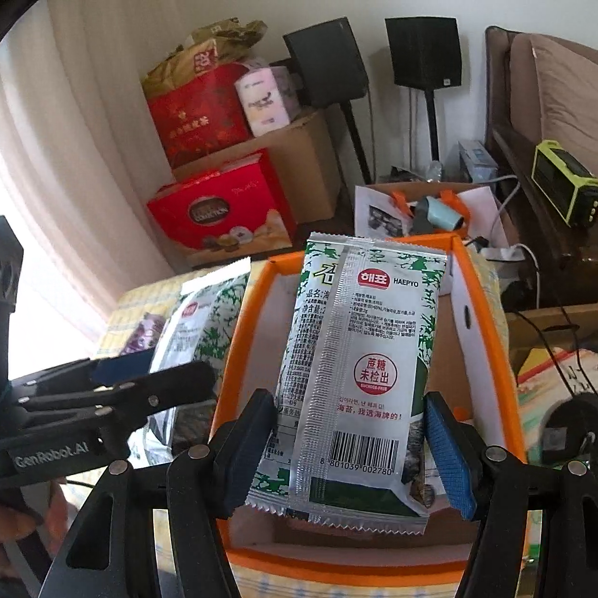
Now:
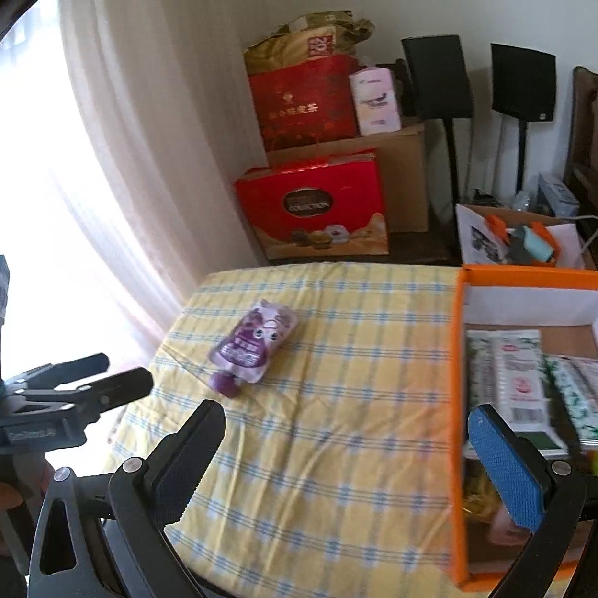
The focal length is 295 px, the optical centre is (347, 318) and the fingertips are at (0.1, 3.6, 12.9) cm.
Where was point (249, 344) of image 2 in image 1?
[136, 351]
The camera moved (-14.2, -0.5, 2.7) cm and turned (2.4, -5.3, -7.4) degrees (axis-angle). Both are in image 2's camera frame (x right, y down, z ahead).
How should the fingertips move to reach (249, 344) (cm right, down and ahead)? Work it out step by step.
In image 1: (136, 351)
Lens distortion: too large to triangulate
Estimated depth ≈ 30.4 cm
Right of the camera ≈ -10.5 cm
Down from the camera ≈ 2.8 cm
From the fingertips = (right, down, depth) − fingertips = (-10.5, 2.8, 30.4) − (0.1, 3.6, 12.9) = (-10.6, -0.8, 17.5) cm
Between the fingers? no
